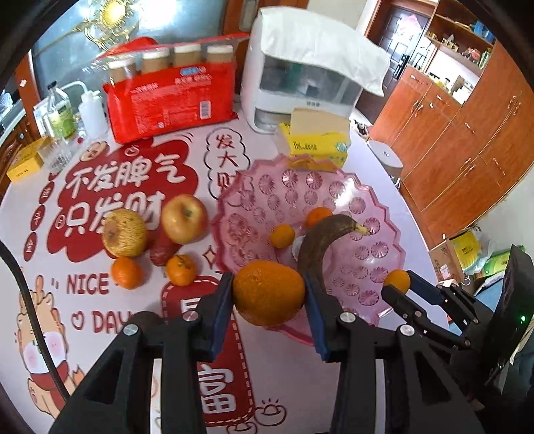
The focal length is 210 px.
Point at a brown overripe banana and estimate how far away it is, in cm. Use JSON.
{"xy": [320, 240], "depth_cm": 25.4}
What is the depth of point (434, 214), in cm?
128.2
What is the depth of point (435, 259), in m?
1.13
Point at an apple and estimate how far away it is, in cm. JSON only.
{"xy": [184, 219], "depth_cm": 24.3}
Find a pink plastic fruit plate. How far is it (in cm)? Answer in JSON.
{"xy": [334, 190], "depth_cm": 33.3}
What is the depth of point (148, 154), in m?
0.35
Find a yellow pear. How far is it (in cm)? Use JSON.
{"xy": [124, 233], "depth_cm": 21.3}
